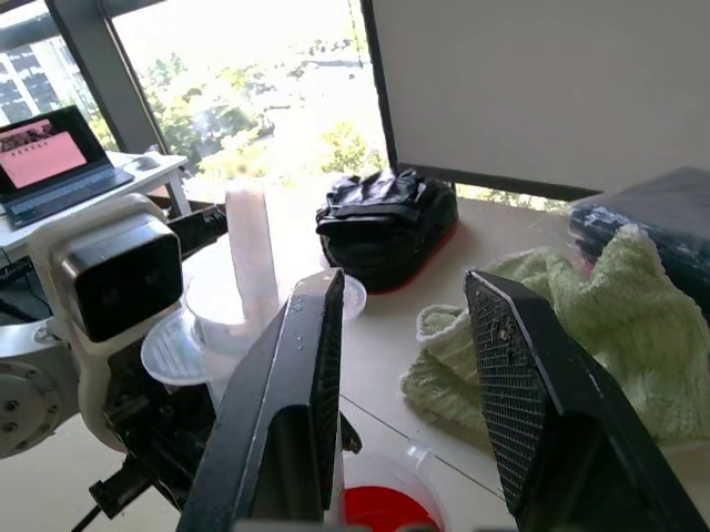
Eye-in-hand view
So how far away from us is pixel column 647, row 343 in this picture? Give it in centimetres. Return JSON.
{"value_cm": 31.4}
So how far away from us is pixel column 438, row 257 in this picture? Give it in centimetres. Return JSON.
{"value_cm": 57.7}
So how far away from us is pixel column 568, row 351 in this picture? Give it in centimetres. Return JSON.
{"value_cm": 6.9}
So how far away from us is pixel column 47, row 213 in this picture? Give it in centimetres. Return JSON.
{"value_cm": 105.3}
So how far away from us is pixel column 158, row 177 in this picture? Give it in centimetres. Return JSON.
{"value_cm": 116.4}
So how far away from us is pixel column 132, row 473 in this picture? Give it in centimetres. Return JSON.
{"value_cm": 17.8}
